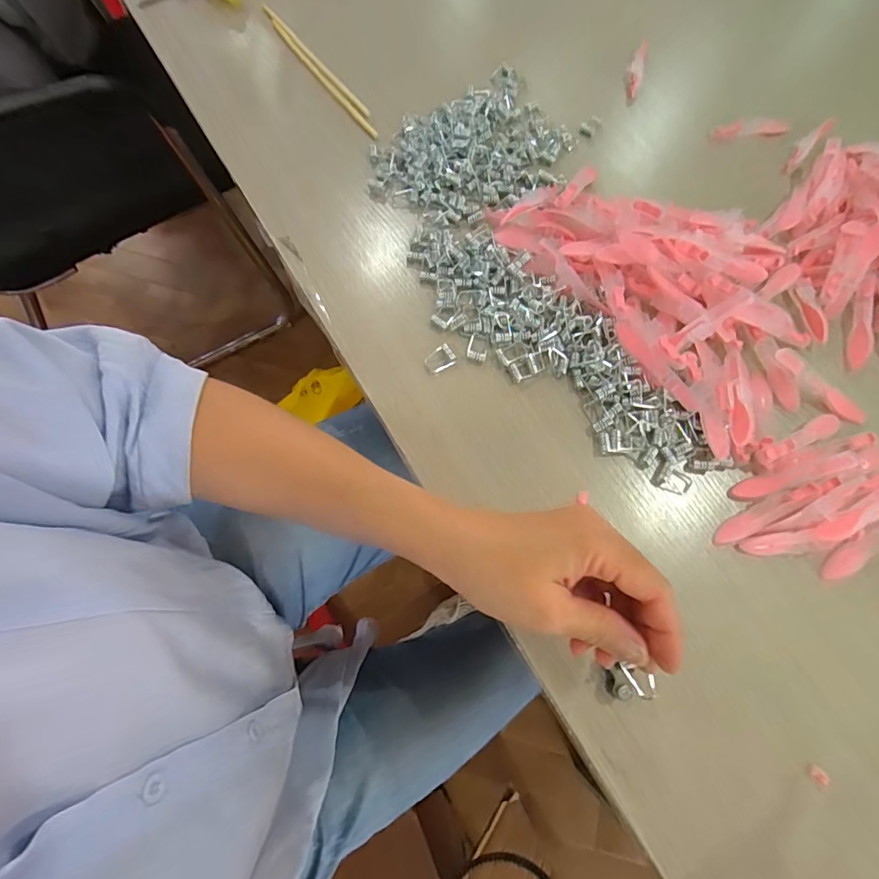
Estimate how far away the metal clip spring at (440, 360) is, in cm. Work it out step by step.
Opposite edges: (426, 369), (453, 351)
Actual size: about 2.4 cm
Size in the image = sqrt((453 - 426)^2 + (369 - 351)^2) = 32 px
Focal length: about 470 px
Depth = focal length * actual size / size in the image = 470 * 2.4 / 32 = 35.2 cm
